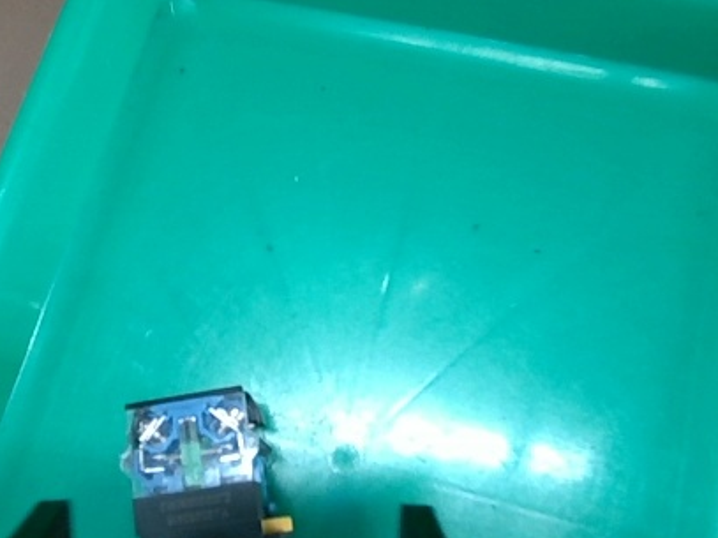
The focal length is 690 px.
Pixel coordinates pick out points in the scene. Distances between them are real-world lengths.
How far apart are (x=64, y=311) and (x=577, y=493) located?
0.540ft

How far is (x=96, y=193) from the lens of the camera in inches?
8.79

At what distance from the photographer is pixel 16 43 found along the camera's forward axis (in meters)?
0.243

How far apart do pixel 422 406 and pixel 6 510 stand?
0.130 m

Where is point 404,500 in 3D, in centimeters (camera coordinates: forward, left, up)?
(19.7, -1.3, -6.7)

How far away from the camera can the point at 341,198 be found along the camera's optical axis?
0.223 metres

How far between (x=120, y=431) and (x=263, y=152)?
0.101m

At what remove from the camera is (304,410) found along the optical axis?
0.670 feet

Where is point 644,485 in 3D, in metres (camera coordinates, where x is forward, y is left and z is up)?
(0.198, -0.079, -0.061)

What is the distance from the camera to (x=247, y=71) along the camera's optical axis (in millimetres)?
237

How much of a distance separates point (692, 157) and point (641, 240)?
0.110 ft

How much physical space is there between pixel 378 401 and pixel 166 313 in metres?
0.072

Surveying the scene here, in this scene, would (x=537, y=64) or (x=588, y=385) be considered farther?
(x=537, y=64)

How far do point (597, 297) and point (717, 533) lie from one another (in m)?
0.072

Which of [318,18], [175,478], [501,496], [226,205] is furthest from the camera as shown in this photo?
[318,18]

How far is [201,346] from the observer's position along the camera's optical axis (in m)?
0.209

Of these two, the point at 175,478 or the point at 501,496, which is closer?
the point at 175,478

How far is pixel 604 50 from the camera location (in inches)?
9.22

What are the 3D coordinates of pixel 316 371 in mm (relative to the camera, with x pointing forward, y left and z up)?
(207, 13, -31)

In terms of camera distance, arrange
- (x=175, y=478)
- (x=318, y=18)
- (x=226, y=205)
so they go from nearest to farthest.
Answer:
1. (x=175, y=478)
2. (x=226, y=205)
3. (x=318, y=18)

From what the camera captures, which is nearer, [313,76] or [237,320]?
[237,320]

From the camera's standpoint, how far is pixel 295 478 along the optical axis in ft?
0.652

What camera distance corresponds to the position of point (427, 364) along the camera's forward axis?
0.208 metres
